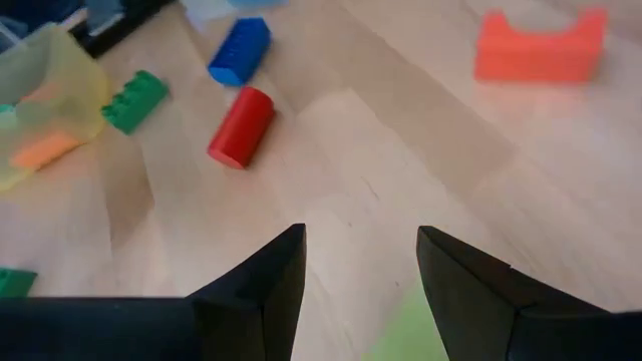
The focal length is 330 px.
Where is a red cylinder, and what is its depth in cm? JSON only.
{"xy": [251, 114], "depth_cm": 24.7}
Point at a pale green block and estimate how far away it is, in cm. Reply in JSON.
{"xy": [408, 342], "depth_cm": 16.5}
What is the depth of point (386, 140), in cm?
22.2
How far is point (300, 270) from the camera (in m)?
0.091
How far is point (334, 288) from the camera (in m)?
0.191
